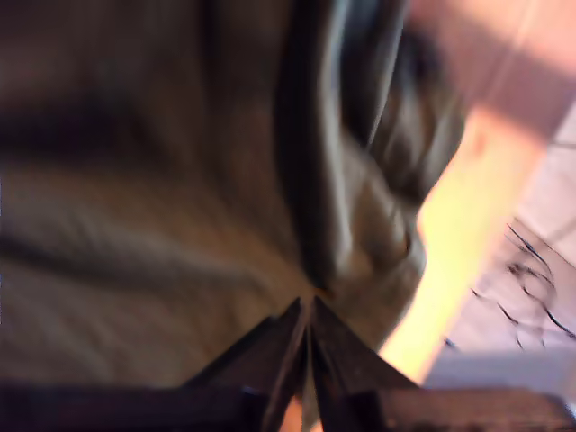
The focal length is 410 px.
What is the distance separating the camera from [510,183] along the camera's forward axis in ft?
0.705

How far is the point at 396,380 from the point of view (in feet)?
0.265

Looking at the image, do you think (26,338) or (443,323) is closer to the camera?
(26,338)

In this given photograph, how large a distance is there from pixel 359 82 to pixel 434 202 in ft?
0.225

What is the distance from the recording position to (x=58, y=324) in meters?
0.142

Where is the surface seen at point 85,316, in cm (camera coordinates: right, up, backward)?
(-7.5, -3.3, -14.5)

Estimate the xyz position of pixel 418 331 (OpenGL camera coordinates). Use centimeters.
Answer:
(5.4, -4.8, -18.3)

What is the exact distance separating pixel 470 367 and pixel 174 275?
0.140 meters

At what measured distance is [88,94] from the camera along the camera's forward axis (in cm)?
15.8

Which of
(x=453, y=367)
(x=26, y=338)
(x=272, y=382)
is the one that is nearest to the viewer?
(x=272, y=382)

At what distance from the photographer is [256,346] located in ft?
0.317

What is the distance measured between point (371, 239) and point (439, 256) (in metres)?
0.042

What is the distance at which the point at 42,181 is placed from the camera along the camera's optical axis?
5.72 inches

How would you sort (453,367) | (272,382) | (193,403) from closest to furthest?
(193,403) < (272,382) < (453,367)

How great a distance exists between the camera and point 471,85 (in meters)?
0.224

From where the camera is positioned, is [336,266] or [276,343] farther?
[336,266]

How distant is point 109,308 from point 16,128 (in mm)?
73

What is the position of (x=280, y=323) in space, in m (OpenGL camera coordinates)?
(-0.005, -0.027, -0.110)

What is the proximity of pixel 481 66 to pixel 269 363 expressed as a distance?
0.700ft

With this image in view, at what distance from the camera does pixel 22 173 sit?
14.4cm

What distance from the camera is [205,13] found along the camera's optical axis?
18.2 centimetres

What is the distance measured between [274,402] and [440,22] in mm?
224

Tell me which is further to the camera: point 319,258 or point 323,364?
point 319,258
